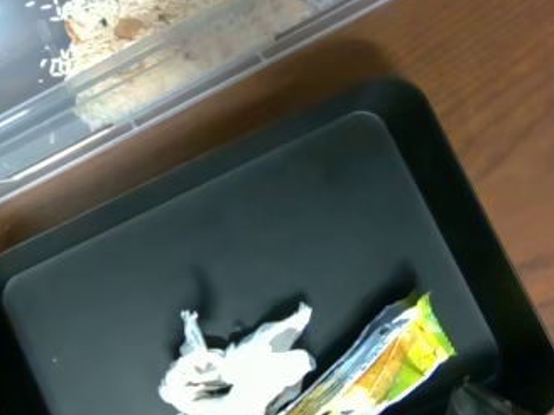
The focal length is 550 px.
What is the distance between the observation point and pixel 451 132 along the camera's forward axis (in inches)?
13.04

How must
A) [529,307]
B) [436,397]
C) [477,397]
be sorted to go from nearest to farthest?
[477,397] < [529,307] < [436,397]

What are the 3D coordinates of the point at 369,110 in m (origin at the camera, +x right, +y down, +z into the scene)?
(0.049, -0.054, 0.326)

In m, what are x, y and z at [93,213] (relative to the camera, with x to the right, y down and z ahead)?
(-0.104, 0.003, 0.298)

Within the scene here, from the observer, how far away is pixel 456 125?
0.33m

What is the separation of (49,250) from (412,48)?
0.24 m

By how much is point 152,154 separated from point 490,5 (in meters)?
0.21

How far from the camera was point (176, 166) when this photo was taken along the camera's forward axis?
32.0 centimetres

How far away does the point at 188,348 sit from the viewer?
30.2cm

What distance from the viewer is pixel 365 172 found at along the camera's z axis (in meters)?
0.32

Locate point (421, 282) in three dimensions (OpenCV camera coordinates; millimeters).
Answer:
(77, 42, 321)

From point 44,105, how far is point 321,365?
0.20m

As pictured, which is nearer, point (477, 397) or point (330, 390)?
point (477, 397)

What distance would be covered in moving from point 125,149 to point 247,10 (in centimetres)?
10.5

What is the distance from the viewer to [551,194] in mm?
332

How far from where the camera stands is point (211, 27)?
0.921 ft

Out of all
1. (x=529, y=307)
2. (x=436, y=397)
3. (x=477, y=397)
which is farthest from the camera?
(x=436, y=397)

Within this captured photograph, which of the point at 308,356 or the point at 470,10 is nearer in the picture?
the point at 308,356

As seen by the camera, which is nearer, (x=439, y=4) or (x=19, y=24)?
(x=19, y=24)

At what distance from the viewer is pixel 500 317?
1.029ft

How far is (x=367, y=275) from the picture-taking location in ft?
1.05

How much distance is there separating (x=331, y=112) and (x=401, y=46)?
5.6 centimetres

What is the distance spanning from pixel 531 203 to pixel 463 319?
74 mm
